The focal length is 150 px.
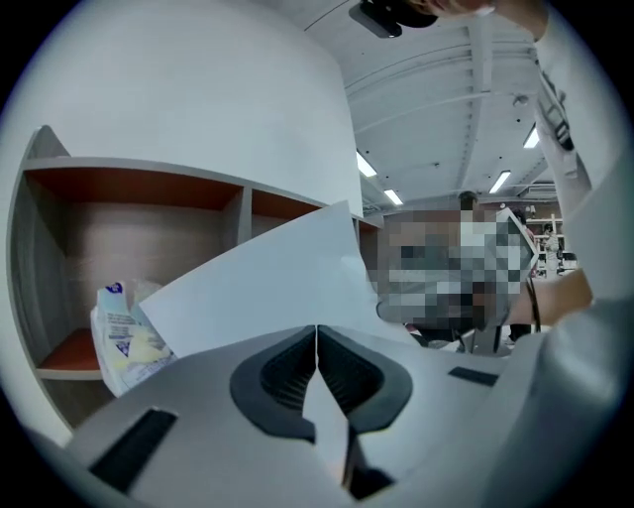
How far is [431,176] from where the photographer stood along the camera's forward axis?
261.5 centimetres

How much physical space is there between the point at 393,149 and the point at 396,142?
6.91 inches

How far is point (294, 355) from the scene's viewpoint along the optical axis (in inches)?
3.05

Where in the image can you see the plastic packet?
[123, 331]

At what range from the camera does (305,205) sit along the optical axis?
0.279m

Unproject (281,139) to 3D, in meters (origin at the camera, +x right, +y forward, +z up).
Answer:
(-0.100, 0.372, 0.332)

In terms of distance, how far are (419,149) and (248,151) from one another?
113.92 inches

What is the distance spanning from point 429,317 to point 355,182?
0.706 meters

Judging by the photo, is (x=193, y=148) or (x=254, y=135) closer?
(x=193, y=148)

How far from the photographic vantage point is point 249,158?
0.306 m

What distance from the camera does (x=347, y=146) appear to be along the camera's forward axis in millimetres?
658

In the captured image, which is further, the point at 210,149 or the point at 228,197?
the point at 210,149

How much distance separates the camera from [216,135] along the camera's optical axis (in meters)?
0.242

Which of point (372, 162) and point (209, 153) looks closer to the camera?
point (209, 153)

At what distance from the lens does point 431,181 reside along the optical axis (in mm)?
2820

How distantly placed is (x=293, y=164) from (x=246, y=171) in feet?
0.522

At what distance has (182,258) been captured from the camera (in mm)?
213

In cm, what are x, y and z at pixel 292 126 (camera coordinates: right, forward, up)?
(-7.6, 40.0, 41.1)
